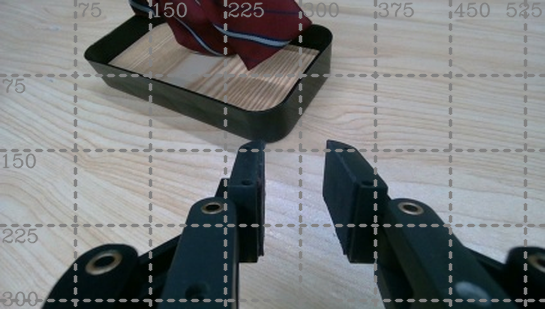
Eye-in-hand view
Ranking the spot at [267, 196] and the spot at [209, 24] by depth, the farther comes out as the spot at [209, 24].
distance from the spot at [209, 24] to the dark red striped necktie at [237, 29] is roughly 0.032 m
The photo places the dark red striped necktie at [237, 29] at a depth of 0.183 m.
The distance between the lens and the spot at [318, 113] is 0.195 m.
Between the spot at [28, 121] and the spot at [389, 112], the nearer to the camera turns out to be the spot at [389, 112].
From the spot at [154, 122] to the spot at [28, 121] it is 0.129 m.
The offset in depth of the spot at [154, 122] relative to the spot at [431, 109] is 0.035 m.
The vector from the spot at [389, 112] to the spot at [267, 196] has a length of 0.099 m.
